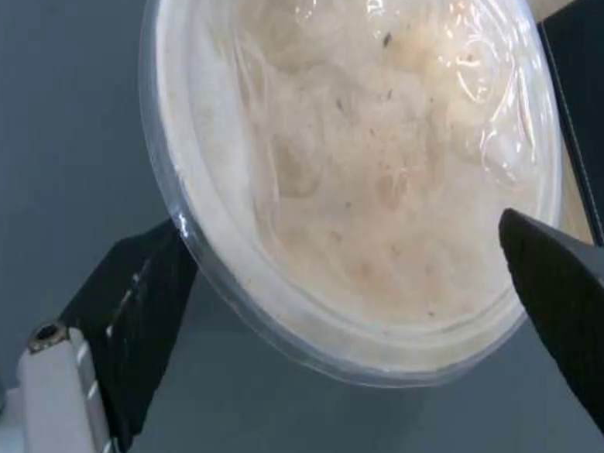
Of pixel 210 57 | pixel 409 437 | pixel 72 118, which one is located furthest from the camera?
pixel 409 437

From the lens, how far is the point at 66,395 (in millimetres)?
66

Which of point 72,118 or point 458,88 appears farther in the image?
point 458,88

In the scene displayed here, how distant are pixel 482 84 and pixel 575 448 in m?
0.26

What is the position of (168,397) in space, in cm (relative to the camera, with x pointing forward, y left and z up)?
(15.8, 5.5, -5.3)

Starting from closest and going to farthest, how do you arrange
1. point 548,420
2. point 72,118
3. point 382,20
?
point 72,118 → point 382,20 → point 548,420

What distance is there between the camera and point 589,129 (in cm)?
32.3

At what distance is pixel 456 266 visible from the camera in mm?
169

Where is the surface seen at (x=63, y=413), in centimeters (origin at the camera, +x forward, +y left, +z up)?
(6.4, 3.9, -2.3)

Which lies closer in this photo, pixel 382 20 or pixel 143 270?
pixel 143 270

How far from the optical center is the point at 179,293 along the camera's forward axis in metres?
0.11

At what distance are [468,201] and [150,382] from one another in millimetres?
159

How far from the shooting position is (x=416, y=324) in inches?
5.44

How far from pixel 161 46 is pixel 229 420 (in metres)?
0.12

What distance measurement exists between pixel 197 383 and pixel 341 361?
0.08m

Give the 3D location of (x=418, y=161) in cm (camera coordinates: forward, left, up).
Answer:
(19.2, -6.0, 2.5)

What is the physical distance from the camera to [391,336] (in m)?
0.13

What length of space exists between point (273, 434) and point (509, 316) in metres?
0.11

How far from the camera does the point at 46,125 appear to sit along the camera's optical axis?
0.15 m

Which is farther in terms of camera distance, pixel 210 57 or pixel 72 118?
pixel 72 118

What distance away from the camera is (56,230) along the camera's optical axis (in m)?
0.15

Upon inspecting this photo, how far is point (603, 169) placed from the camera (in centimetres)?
32.5
